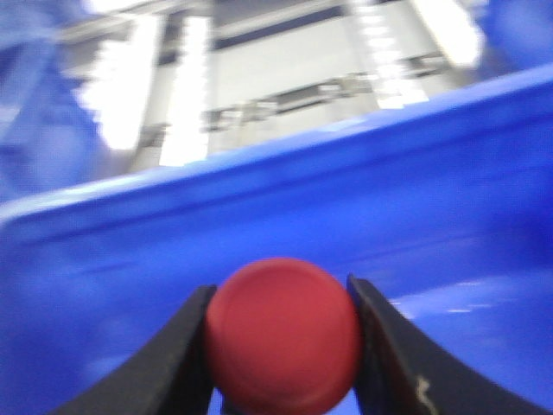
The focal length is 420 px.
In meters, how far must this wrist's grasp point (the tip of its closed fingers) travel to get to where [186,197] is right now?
0.205

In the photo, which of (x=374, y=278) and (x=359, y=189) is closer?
(x=359, y=189)

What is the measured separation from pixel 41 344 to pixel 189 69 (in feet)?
1.840

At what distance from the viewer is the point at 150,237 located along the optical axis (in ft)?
1.101

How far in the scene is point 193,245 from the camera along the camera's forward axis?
34.9 centimetres

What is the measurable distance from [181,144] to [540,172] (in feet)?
1.443

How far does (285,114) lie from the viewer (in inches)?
25.61

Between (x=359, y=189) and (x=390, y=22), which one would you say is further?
(x=390, y=22)

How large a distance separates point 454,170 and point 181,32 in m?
0.747

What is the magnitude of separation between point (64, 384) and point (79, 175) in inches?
10.91

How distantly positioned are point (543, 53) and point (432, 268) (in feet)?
0.795

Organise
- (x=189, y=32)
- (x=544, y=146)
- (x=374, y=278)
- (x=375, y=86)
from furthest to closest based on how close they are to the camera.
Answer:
1. (x=189, y=32)
2. (x=375, y=86)
3. (x=374, y=278)
4. (x=544, y=146)

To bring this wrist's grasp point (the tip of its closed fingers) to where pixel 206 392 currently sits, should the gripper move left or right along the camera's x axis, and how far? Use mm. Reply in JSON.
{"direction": "left", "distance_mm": 18}

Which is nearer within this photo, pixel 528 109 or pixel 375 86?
pixel 528 109

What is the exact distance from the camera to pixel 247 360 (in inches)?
3.69

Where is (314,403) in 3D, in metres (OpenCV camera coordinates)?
(0.009, 0.044, 0.092)

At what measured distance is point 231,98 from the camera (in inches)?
29.04

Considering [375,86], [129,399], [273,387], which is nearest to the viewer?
[129,399]

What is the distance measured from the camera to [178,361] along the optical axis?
0.077 meters

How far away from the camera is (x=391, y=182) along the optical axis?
12.65 inches

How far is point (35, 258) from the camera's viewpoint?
1.082 feet

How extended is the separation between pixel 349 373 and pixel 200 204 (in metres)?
0.232

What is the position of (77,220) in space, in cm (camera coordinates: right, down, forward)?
(-14.4, 1.6, 31.3)

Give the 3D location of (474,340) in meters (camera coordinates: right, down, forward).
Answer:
(0.156, 0.111, 0.333)

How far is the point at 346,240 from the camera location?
0.367m

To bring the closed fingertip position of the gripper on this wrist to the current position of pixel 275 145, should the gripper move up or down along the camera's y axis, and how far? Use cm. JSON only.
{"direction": "up", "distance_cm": 6.8}

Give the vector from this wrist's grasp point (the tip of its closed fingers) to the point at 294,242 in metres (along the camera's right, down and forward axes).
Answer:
(0.014, 0.006, 0.244)
